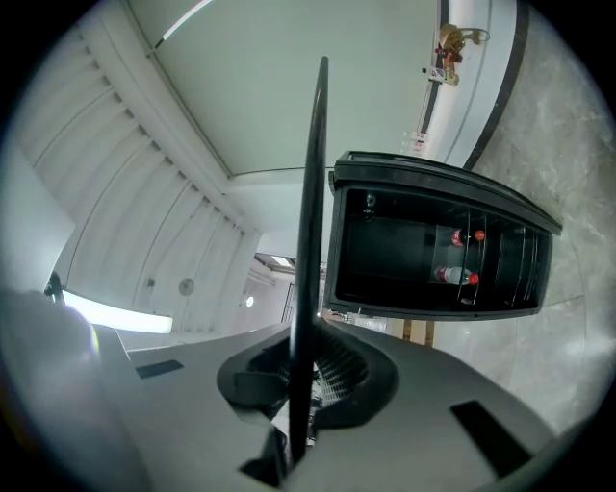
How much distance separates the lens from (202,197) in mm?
1894

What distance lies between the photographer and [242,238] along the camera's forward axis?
291.3 cm

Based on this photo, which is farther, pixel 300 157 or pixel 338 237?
pixel 300 157

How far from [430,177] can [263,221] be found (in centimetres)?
256.9

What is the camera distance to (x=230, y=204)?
2211 millimetres

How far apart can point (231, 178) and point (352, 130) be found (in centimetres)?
178.2

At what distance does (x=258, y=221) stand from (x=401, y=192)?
256.1 cm

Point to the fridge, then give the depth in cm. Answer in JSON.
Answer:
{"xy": [433, 183], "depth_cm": 29.6}

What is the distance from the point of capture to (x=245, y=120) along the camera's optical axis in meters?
1.138

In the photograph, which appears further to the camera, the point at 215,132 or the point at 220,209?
the point at 220,209

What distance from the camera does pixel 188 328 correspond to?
1689 mm

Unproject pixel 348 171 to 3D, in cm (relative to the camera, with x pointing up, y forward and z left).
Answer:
(20.2, 35.3, -10.3)

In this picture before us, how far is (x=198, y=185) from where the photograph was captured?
1.736m

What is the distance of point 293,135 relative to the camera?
1253 mm

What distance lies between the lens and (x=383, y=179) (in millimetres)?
336

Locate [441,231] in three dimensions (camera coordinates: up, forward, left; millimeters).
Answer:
(80, 554, -628)

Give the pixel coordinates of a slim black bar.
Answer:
(313, 221)

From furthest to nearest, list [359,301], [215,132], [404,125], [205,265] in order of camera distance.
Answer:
1. [205,265]
2. [215,132]
3. [404,125]
4. [359,301]

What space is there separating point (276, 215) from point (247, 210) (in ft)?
1.760
